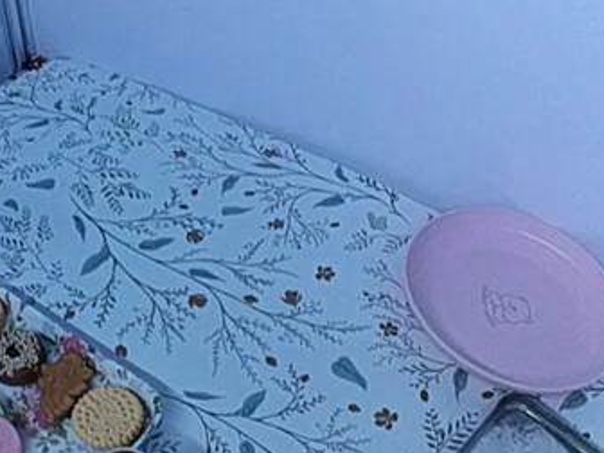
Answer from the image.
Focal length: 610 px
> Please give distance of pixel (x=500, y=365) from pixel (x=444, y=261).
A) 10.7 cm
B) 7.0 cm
A) 10.7 cm
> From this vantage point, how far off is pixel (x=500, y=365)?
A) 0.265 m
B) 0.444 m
B) 0.444 m
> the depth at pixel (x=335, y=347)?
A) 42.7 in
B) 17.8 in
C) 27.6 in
B) 17.8 in
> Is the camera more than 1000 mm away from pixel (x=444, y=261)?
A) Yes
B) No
B) No
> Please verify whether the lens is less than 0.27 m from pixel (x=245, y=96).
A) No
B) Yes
A) No
